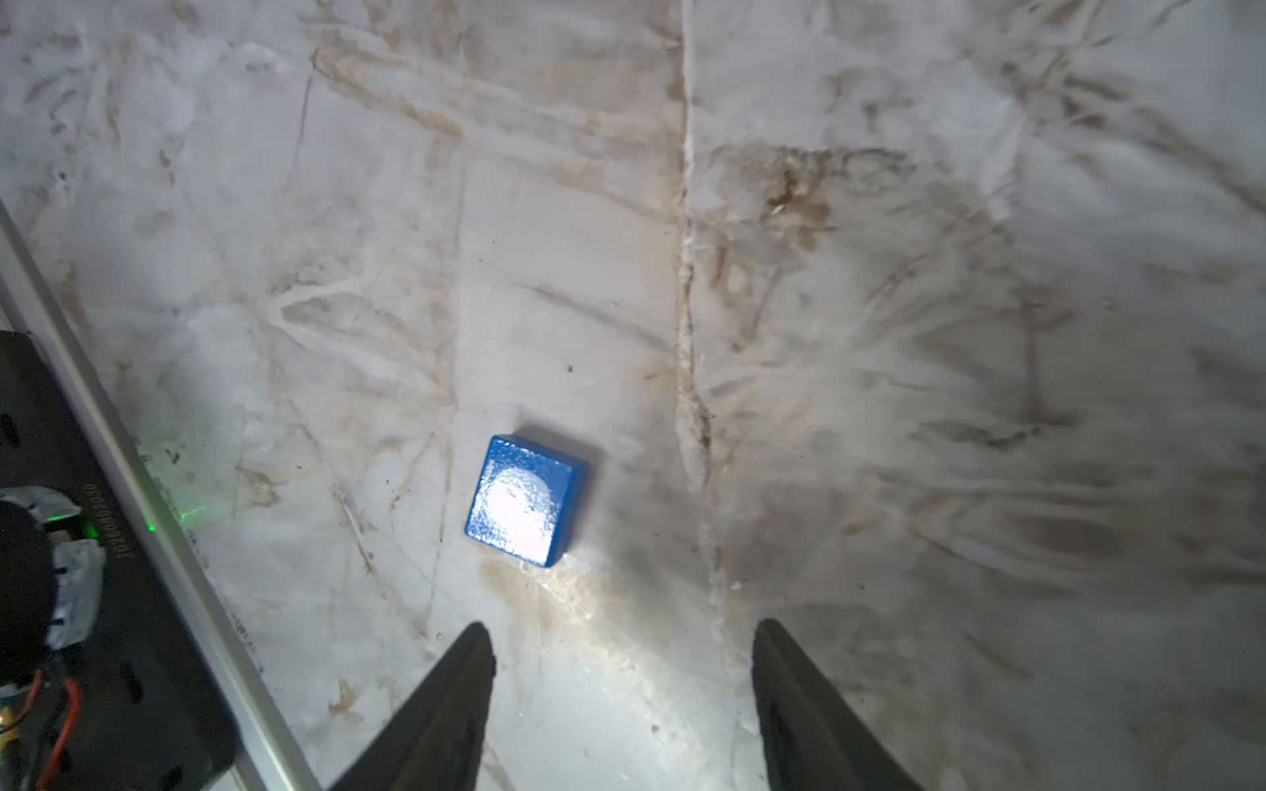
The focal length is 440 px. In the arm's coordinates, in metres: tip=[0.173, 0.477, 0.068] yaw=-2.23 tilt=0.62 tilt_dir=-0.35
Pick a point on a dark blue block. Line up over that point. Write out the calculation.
Dark blue block: pixel (529, 487)
Spot straight below the gripper: (649, 581)
Gap right in the image: about -0.033 m
Gap up in the image: about 0.028 m
Image right, in the arm's axes = (cos(yaw), sin(yaw)) = (cos(-2.23), sin(-2.23)) = (-0.612, -0.790)
Image up, in the arm's axes = (-sin(yaw), cos(yaw)) = (0.790, -0.612)
Move = gap right * image right + gap up * image up = -0.033 * (-0.612, -0.790) + 0.028 * (0.790, -0.612) = (0.042, 0.009) m
New position = tip + move = (0.173, 0.477) + (0.042, 0.009) = (0.215, 0.486) m
Distance to move = sqrt(0.042^2 + 0.009^2) = 0.043 m
Lined up to begin with (within 0.02 m)? 0.043 >= 0.02, so no
